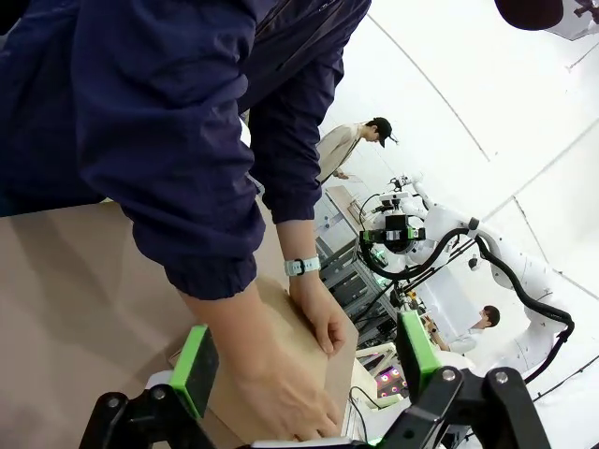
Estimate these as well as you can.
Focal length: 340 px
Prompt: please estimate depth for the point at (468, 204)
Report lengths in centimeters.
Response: About 377.2 cm from the camera.

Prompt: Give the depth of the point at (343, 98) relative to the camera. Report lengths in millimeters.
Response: Maybe 3940 mm.

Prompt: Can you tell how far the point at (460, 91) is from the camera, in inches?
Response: The camera is 139.7 in from the point at (460, 91).

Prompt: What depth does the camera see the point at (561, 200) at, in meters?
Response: 3.354 m, roughly.

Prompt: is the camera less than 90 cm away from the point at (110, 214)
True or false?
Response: True.

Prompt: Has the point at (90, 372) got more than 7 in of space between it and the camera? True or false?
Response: True.

